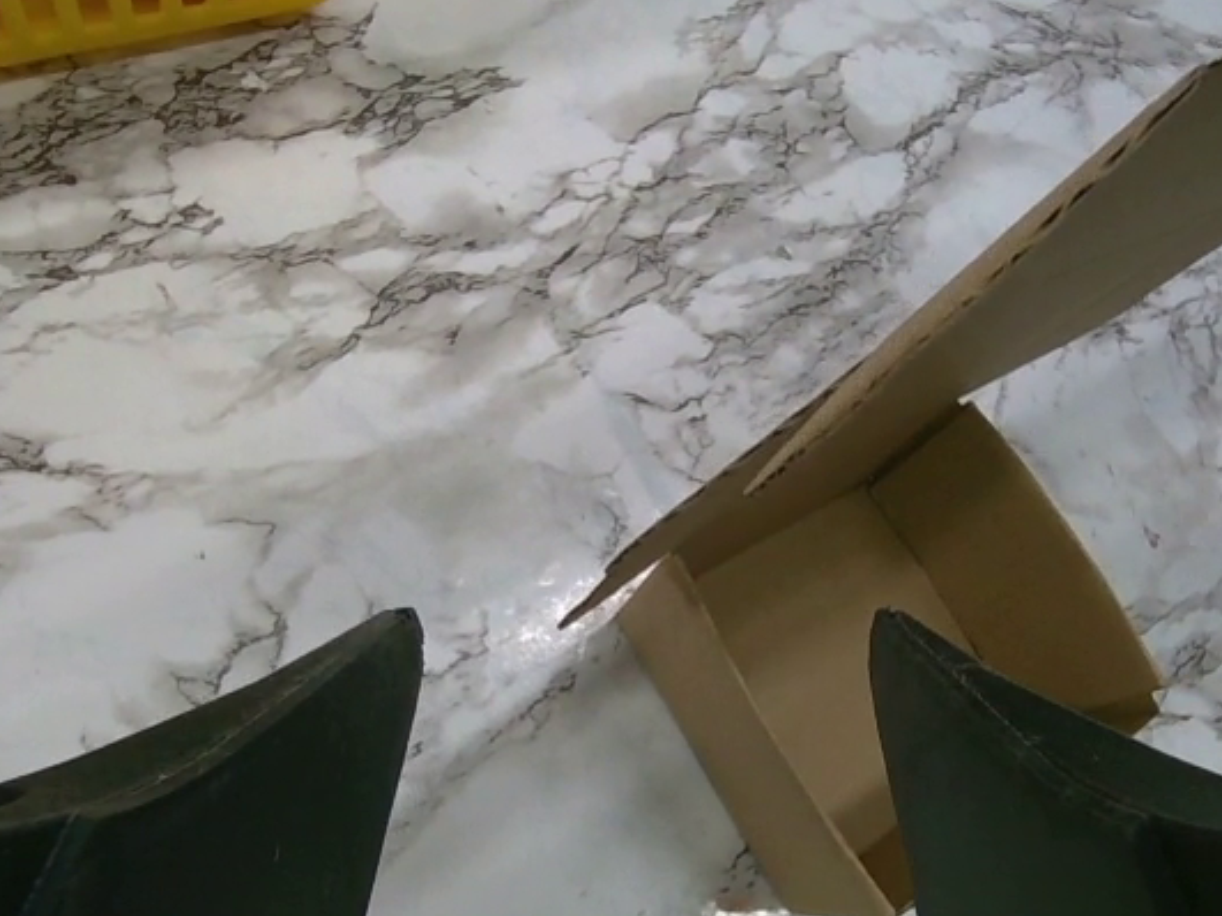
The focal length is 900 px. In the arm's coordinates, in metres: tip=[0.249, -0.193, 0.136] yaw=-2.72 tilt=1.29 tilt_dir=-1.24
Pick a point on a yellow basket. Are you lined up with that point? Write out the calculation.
Yellow basket: pixel (58, 3)
Spot straight below the gripper: (533, 747)
Gap right in the picture: about -0.155 m
Gap up in the picture: about 0.197 m
Picture right, in the arm's axes = (cos(yaw), sin(yaw)) = (cos(-2.72), sin(-2.72)) = (-0.912, -0.409)
Picture up, in the arm's axes = (-sin(yaw), cos(yaw)) = (0.409, -0.912)
Move = gap right * picture right + gap up * picture up = -0.155 * (-0.912, -0.409) + 0.197 * (0.409, -0.912) = (0.222, -0.116) m
Goal = tip + move = (0.249, -0.193) + (0.222, -0.116) = (0.471, -0.309) m
Length of the move = sqrt(0.222^2 + (-0.116)^2) = 0.250 m
Lined up (within 0.02 m)? 0.250 >= 0.02, so no
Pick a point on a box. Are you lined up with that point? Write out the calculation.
Box: pixel (887, 498)
Spot straight below the gripper: (533, 747)
Gap right in the picture: about 0.115 m
Gap up in the picture: about 0.088 m
Picture right, in the arm's axes = (cos(yaw), sin(yaw)) = (cos(-2.72), sin(-2.72)) = (-0.912, -0.409)
Picture up, in the arm's axes = (-sin(yaw), cos(yaw)) = (0.409, -0.912)
Move = gap right * picture right + gap up * picture up = 0.115 * (-0.912, -0.409) + 0.088 * (0.409, -0.912) = (-0.069, -0.127) m
Goal = tip + move = (0.249, -0.193) + (-0.069, -0.127) = (0.180, -0.320) m
Length of the move = sqrt((-0.069)^2 + (-0.127)^2) = 0.145 m
Lined up (within 0.02 m)? 0.145 >= 0.02, so no
